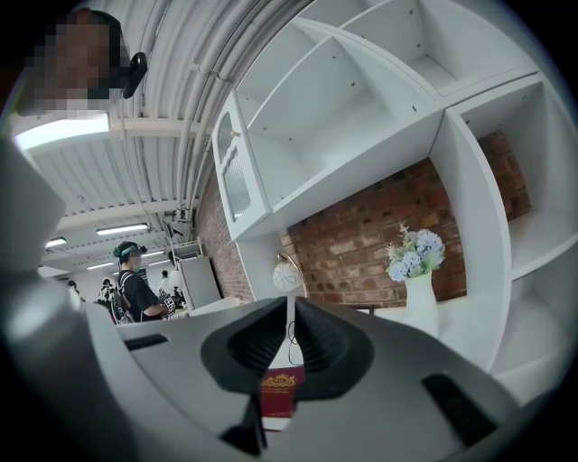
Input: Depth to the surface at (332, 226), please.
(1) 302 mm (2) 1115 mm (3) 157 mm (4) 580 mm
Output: (4)
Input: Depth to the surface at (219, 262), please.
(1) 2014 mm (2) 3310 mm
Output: (1)
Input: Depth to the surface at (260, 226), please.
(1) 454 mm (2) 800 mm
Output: (1)
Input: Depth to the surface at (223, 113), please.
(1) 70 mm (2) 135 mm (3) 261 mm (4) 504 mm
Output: (4)
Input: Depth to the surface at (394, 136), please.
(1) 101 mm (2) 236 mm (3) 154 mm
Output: (3)
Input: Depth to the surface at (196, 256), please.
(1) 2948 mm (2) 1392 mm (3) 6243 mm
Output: (1)
